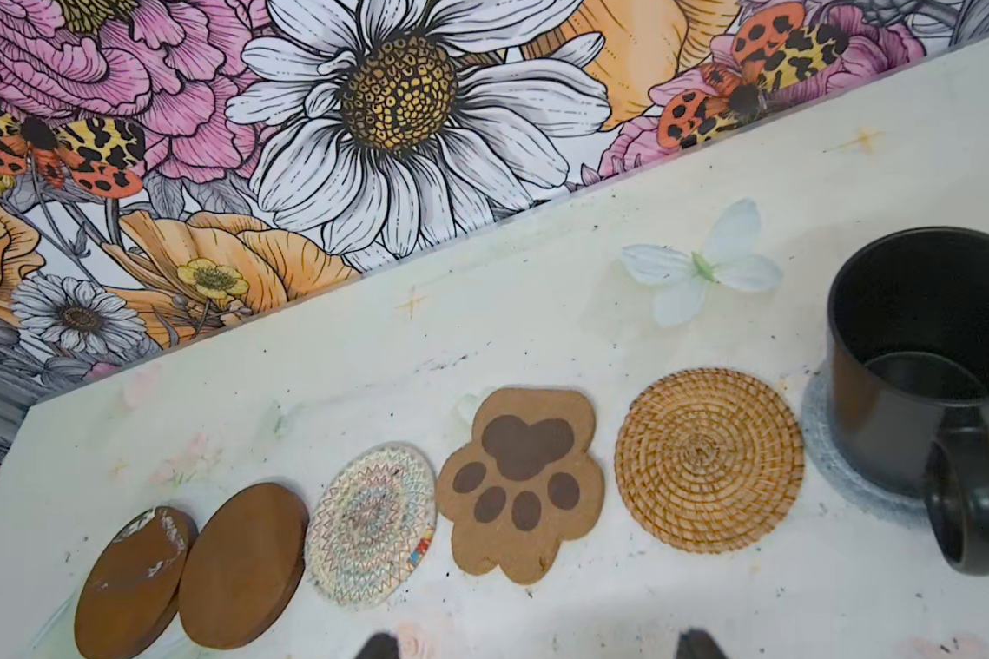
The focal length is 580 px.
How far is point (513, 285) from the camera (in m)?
0.48
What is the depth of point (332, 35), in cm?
42.1
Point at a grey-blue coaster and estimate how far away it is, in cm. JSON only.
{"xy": [885, 501], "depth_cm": 29.3}
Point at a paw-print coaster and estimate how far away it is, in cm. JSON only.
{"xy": [520, 486], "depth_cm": 37.5}
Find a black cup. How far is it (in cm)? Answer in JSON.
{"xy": [948, 309], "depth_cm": 28.2}
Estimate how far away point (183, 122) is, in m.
0.47
